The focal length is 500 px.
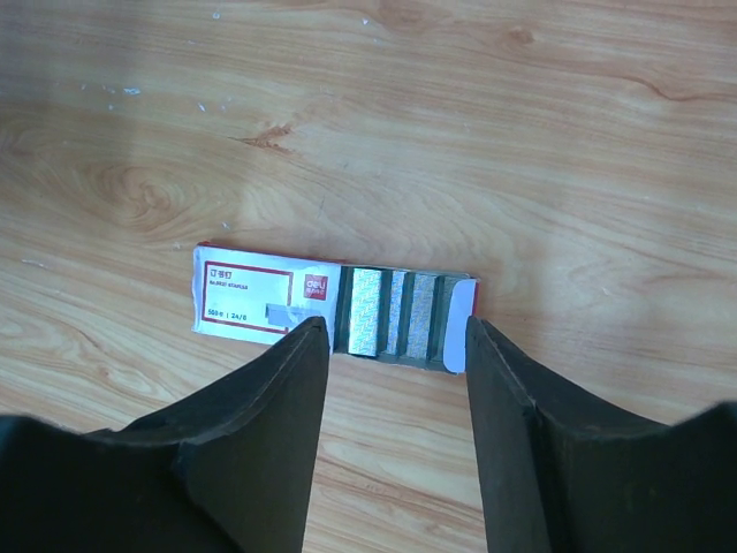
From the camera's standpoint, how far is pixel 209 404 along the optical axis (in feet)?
0.279

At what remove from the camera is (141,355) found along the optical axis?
0.247m

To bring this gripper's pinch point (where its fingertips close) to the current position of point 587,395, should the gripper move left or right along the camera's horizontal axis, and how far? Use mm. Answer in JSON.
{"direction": "right", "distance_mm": 37}

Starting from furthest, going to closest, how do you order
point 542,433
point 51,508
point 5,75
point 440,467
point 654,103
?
point 5,75
point 440,467
point 654,103
point 542,433
point 51,508

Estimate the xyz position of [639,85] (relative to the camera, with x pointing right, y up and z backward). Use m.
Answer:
(0.101, 0.071, -0.178)

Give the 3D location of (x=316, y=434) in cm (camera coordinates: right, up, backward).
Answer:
(-1.4, -4.2, -13.2)

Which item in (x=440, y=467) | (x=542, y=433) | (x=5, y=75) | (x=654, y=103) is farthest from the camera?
(x=5, y=75)

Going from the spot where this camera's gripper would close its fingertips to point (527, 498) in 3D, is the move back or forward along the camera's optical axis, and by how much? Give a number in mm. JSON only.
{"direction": "back", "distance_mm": 75}

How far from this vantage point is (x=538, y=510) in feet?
0.227

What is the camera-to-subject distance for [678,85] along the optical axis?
0.174 meters

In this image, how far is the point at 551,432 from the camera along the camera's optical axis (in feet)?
0.213

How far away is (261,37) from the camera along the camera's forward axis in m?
0.216

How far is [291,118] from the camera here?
0.216 meters

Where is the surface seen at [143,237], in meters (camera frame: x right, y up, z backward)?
(-0.107, 0.018, -0.241)

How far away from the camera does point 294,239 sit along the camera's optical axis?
0.220m

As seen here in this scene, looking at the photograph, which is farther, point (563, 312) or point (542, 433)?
point (563, 312)

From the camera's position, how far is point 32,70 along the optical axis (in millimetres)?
250

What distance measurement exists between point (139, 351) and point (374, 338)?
0.122 meters

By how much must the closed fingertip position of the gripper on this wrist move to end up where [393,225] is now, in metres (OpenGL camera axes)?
(0.008, 0.039, -0.058)

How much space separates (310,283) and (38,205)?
15.5 centimetres

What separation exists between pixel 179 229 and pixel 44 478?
21.0 cm

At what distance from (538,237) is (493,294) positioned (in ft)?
0.094

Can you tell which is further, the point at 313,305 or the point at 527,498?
the point at 313,305

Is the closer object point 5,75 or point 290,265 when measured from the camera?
point 290,265

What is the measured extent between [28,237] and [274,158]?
0.141 metres

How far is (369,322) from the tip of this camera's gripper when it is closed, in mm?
54

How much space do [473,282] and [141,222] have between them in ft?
0.524
